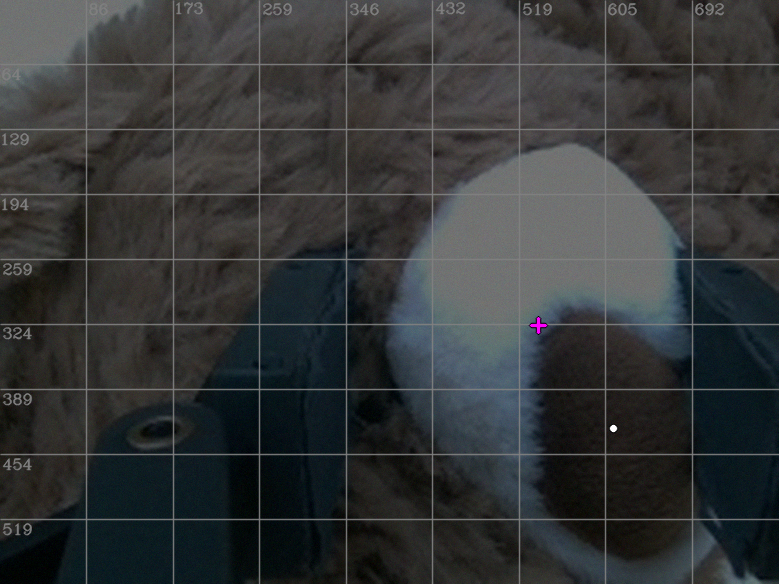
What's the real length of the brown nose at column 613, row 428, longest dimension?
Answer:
about 27 millimetres
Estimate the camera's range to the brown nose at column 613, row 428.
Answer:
about 81 millimetres
